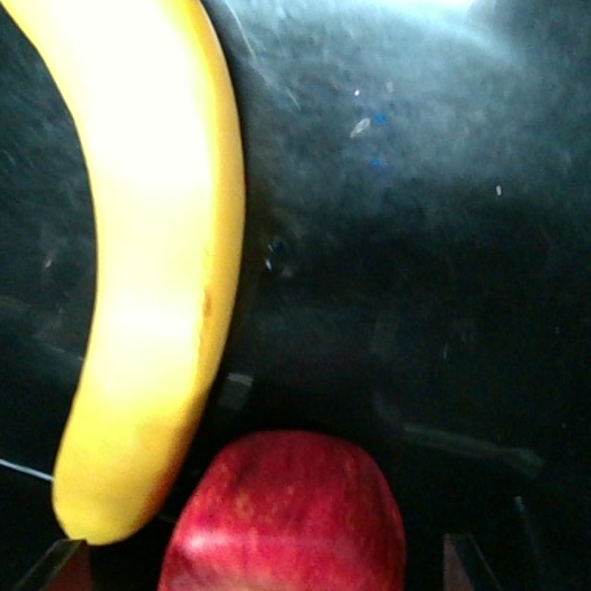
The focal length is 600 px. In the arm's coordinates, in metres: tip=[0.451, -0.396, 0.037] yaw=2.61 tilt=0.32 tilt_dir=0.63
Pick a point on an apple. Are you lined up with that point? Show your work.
Apple: at (281, 557)
Spot straight below the gripper: (271, 550)
Offset right in the image ≈ 0.006 m
Offset up in the image ≈ 0.015 m
Image right, in the arm's axes = (cos(yaw), sin(yaw)) = (cos(2.61), sin(2.61)) = (-0.862, 0.507)
Image up, in the arm's axes = (-sin(yaw), cos(yaw)) = (-0.507, -0.862)
Move = offset right × image right + offset up × image up = 0.006 × (-0.862, 0.507) + 0.015 × (-0.507, -0.862) = (-0.013, -0.010) m
New position = tip + move = (0.451, -0.396) + (-0.013, -0.010) = (0.438, -0.406) m
Length of the move = √((-0.013)² + (-0.010)²) = 0.016 m
Lined up (within 0.02 m)? 0.016 < 0.02, so yes
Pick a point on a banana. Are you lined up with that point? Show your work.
Banana: at (158, 255)
Spot straight below the gripper: (271, 550)
Offset right in the image ≈ -0.026 m
Offset up in the image ≈ 0.081 m
Image right, in the arm's axes = (cos(yaw), sin(yaw)) = (cos(2.61), sin(2.61)) = (-0.862, 0.507)
Image up, in the arm's axes = (-sin(yaw), cos(yaw)) = (-0.507, -0.862)
Move = offset right × image right + offset up × image up = -0.026 × (-0.862, 0.507) + 0.081 × (-0.507, -0.862) = (-0.019, -0.083) m
New position = tip + move = (0.451, -0.396) + (-0.019, -0.083) = (0.432, -0.479) m
Length of the move = √((-0.019)² + (-0.083)²) = 0.085 m
Lined up (within 0.02 m)? 0.085 ≥ 0.02, so no
